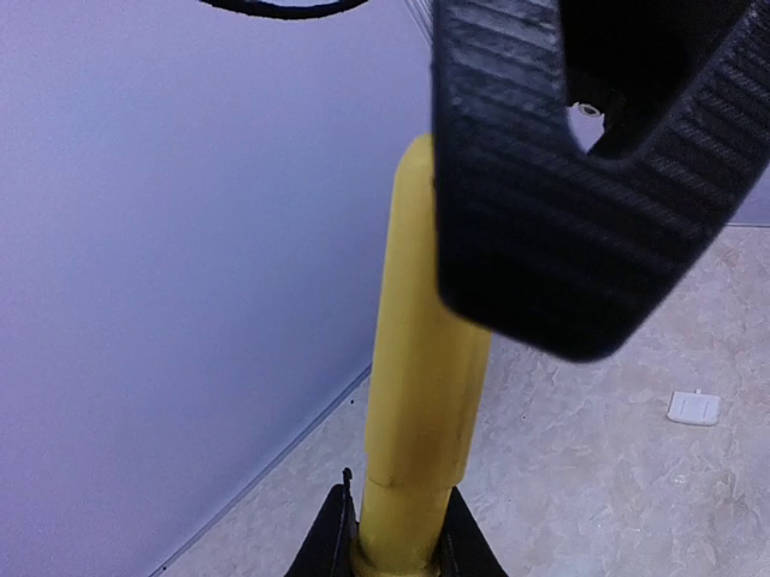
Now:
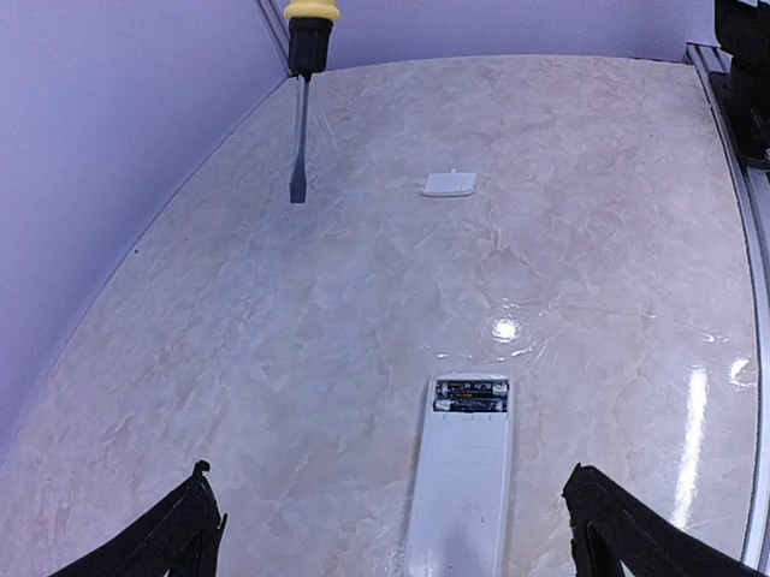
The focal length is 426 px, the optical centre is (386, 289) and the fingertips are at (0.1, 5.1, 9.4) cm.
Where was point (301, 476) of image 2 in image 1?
out of view
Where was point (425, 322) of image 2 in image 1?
[653, 571]
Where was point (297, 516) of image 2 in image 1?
out of view
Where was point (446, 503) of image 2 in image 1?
out of view
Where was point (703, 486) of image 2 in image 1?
out of view
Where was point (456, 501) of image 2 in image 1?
out of view
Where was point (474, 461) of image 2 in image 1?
out of view
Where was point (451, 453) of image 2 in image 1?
out of view
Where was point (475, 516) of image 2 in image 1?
out of view
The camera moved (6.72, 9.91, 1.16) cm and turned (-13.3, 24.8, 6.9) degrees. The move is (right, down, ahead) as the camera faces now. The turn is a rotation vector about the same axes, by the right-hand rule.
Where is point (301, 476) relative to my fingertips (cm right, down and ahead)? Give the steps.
Match in image 1: out of view, so can't triangulate
Depth ≈ 26.4 cm
Right of the camera ≈ -5.7 cm
Down from the camera ≈ 12.6 cm
Offset = (right, down, depth) - fingertips = (-5.7, 12.6, 26.4) - (0.1, 5.1, 9.4) = (-5.8, 7.5, 17.0) cm
If I closed now, would that point be between the fingertips? no
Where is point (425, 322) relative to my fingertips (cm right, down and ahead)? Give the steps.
Match in image 1: (653, 571)
Lens distortion: too large to triangulate
Depth ≈ 31.1 cm
Right of the camera = (x - centre x) × depth / focal length = (425 - 386) × 31.1 / 426 = 2.8 cm
Down from the camera = (y - centre y) × depth / focal length = (322 - 289) × 31.1 / 426 = 2.4 cm
Offset = (right, down, depth) - fingertips = (2.8, 2.4, 31.1) - (0.1, 5.1, 9.4) = (2.7, -2.7, 21.7) cm
If I closed now, would that point be between the fingertips? no
